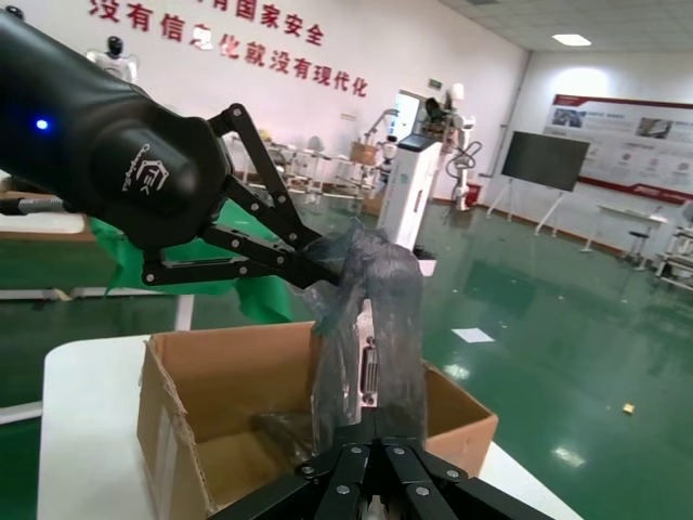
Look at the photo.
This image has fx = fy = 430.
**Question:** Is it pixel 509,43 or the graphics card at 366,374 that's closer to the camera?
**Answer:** The graphics card at 366,374 sits closer.

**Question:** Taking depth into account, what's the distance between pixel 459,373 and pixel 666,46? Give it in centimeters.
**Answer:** roughly 571.5 cm

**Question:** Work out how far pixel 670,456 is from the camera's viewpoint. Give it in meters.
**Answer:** Estimated at 2.011 m.

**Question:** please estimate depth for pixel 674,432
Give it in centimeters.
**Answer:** About 221.4 cm from the camera.

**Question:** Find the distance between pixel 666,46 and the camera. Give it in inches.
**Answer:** I'd say 211.8 in.

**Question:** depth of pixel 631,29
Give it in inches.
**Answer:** About 206.1 in.

